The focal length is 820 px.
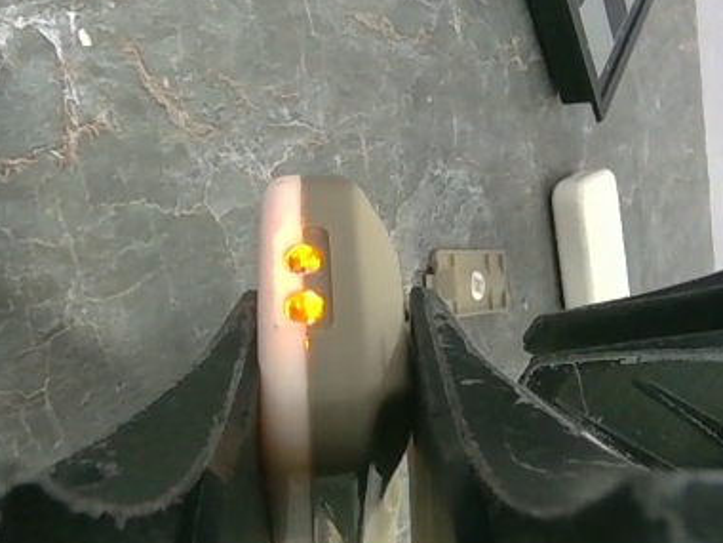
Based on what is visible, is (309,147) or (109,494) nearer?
(109,494)

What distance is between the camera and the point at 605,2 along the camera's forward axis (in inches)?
15.51

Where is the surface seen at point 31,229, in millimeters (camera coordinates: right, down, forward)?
(-65, -8, 160)

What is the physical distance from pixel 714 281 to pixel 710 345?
0.044 m

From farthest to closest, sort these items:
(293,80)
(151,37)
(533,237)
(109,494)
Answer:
1. (533,237)
2. (293,80)
3. (151,37)
4. (109,494)

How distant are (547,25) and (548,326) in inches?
5.93

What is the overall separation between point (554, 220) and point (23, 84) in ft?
0.884

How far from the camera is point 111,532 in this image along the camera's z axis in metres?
0.044

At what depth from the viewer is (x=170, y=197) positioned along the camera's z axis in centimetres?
19.0

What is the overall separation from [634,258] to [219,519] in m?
0.458

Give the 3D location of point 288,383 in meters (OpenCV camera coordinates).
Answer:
(-0.010, 0.014, 0.109)

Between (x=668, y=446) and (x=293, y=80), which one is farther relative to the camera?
(x=668, y=446)

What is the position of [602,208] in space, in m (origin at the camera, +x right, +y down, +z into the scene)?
(0.114, -0.030, 0.390)

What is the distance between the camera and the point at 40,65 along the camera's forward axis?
0.161 m

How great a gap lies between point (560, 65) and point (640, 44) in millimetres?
177

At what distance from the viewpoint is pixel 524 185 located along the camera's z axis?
0.357 m

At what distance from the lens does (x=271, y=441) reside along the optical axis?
0.105m

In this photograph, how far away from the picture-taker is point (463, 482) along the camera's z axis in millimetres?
71

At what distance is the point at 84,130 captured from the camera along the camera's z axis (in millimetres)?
170

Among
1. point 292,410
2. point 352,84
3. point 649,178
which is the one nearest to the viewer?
point 292,410

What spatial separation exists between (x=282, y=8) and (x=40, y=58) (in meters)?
0.082

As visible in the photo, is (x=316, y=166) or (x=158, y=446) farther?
(x=316, y=166)

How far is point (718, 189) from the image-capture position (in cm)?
70.2
